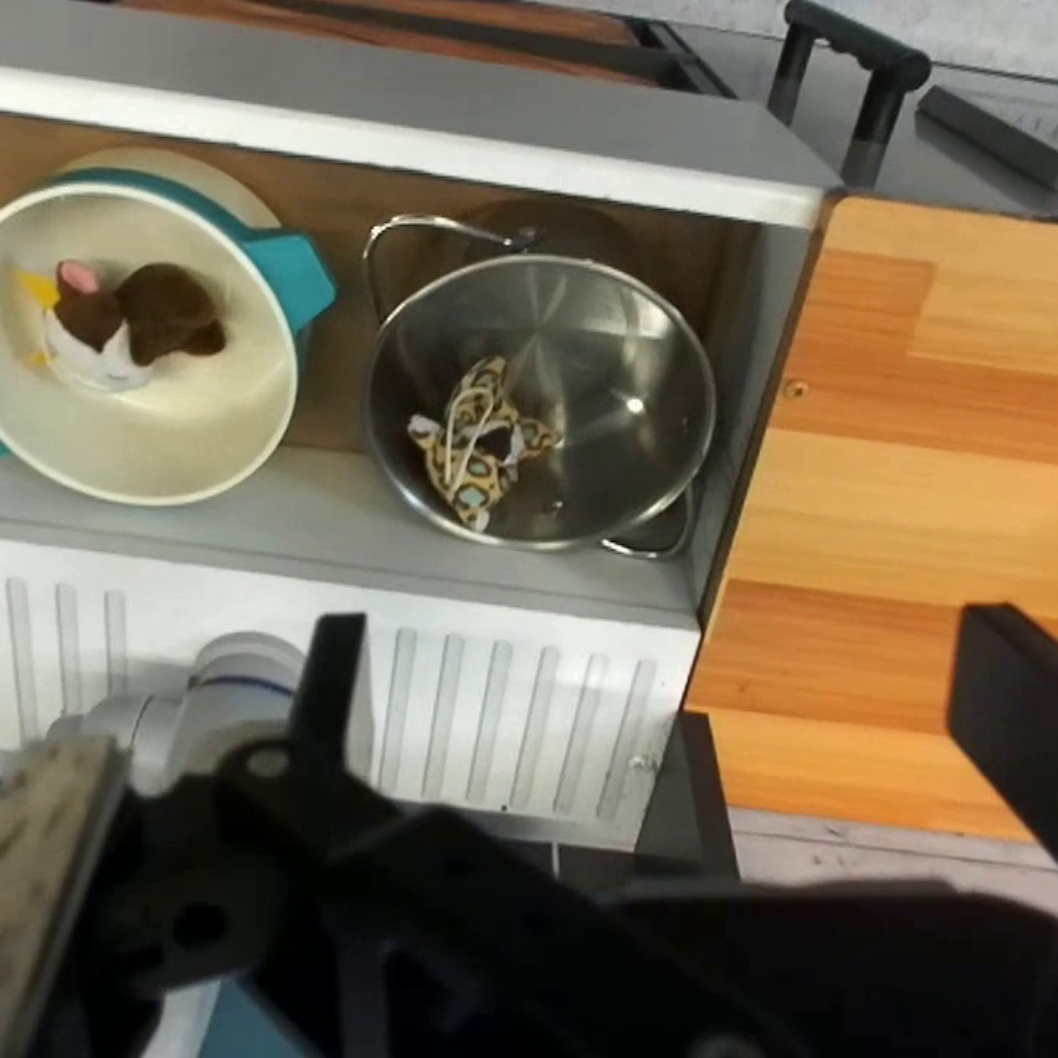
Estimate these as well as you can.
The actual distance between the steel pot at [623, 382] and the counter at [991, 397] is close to 12 cm.
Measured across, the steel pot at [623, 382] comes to 12 cm.
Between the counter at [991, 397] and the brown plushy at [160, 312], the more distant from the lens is the brown plushy.
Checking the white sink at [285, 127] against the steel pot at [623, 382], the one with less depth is the white sink.
